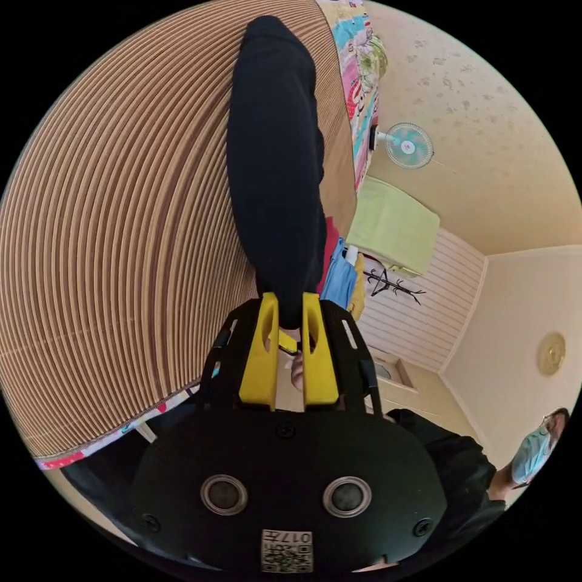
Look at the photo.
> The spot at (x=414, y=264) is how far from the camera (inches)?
Depth: 73.9 inches.
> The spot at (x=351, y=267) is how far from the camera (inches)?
Depth: 28.7 inches.
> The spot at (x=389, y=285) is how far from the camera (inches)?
Depth: 88.3 inches.
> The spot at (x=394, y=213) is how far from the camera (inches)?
Depth: 70.2 inches.
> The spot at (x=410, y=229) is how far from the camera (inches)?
Depth: 70.2 inches.
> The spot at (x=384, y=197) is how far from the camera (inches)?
Depth: 69.2 inches.
